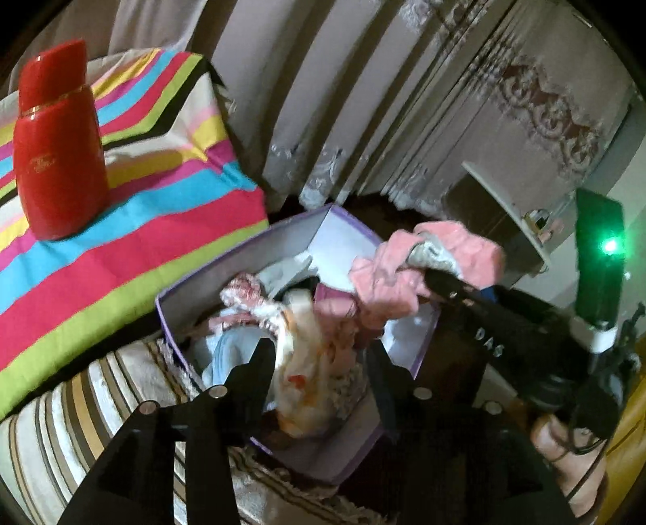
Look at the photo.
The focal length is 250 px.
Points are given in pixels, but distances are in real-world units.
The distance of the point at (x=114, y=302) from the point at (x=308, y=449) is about 252 mm.
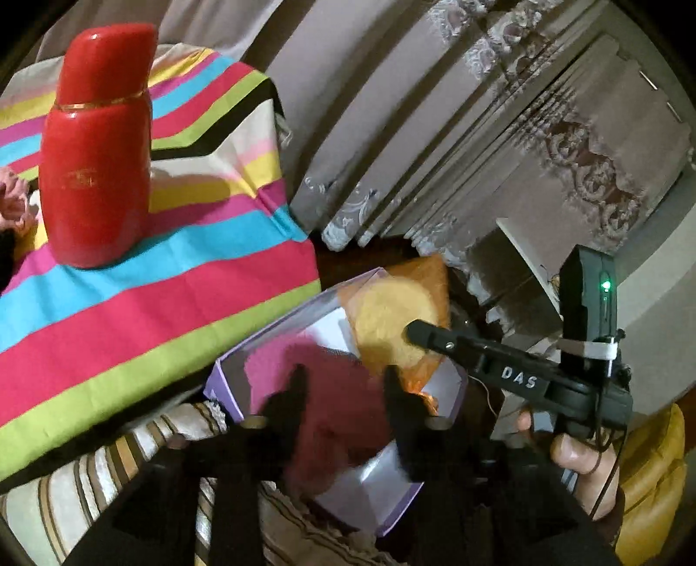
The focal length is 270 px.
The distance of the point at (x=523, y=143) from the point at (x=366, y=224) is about 1087 mm.
